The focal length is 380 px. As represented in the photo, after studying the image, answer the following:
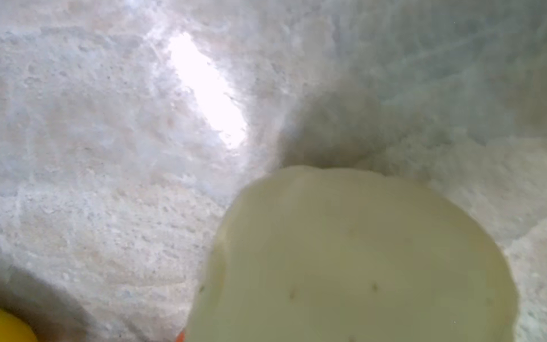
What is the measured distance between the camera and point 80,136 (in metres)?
0.13

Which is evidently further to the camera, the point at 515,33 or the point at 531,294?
the point at 531,294

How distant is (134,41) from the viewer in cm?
10.6

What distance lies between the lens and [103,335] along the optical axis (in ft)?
0.58

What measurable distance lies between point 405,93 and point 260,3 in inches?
1.69

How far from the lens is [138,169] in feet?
0.42

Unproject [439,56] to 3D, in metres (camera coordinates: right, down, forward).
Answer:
(0.042, -0.027, 0.089)

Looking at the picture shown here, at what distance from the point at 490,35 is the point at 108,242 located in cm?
13.7

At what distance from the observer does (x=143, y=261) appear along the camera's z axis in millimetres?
150

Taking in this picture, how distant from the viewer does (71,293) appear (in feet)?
0.55

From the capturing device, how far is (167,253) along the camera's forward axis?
0.478 feet

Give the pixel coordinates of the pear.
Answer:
[349,311]

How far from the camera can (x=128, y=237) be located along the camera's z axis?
14.6cm

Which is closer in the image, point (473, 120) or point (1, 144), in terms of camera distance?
point (473, 120)

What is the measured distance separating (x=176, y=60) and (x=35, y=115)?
51 millimetres

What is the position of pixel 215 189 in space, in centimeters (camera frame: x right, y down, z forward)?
(-1.7, 0.5, 12.6)

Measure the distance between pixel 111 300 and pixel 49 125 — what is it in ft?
0.23

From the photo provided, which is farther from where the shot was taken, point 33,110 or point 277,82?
point 33,110
